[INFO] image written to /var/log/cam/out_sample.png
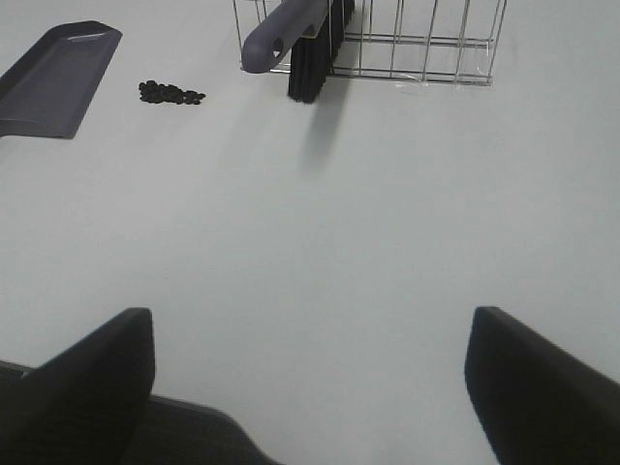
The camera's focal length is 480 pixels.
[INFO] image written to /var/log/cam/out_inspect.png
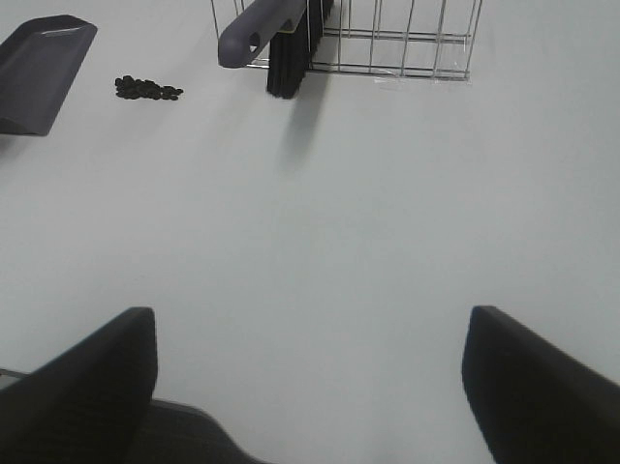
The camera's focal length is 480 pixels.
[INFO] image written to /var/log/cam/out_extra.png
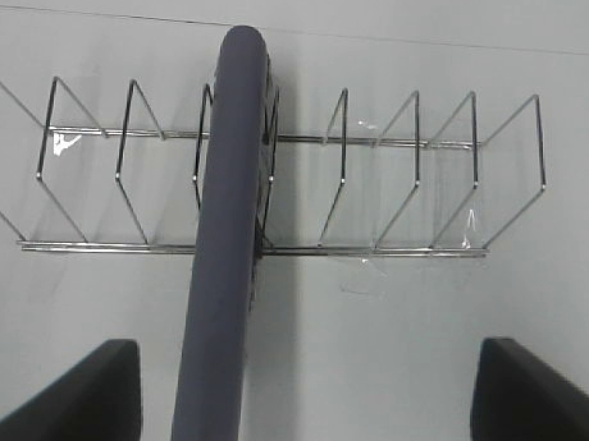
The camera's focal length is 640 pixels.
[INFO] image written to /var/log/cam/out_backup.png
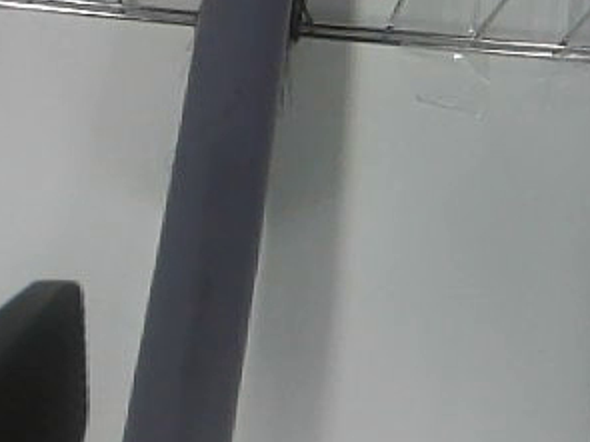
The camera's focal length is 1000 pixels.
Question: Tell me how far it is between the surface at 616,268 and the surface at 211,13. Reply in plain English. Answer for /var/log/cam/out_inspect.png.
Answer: Looks like 56.9 centimetres.

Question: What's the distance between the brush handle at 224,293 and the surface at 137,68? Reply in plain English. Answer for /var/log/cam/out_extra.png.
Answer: Around 22.5 centimetres.

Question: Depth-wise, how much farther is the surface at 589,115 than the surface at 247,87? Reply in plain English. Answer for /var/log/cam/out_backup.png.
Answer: My estimate is 12.7 centimetres.

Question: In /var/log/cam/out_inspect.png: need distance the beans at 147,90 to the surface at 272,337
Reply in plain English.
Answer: My estimate is 34.7 centimetres.

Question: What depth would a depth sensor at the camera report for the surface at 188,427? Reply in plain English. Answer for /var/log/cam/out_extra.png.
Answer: It's about 26.0 centimetres away.

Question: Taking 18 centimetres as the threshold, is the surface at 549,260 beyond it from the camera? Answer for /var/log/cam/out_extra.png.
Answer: Yes.

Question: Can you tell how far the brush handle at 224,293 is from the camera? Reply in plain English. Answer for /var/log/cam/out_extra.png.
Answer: Around 28.6 centimetres.

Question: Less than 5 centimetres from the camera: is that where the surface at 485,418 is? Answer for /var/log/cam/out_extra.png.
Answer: No.

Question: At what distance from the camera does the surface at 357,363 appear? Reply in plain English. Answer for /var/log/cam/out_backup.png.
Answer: I'd say 39.6 centimetres.

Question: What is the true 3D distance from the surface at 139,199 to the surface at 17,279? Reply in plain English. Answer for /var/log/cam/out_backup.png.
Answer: My estimate is 5.3 centimetres.

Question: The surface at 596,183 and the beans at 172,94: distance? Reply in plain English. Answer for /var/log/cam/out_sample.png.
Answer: approx 45.7 centimetres

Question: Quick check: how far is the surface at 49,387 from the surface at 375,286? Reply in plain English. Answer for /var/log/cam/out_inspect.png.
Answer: Estimated: 32.5 centimetres.

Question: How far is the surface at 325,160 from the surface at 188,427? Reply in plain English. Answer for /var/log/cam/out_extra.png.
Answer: Around 22.7 centimetres.

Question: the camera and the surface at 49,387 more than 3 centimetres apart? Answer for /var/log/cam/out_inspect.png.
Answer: Yes.

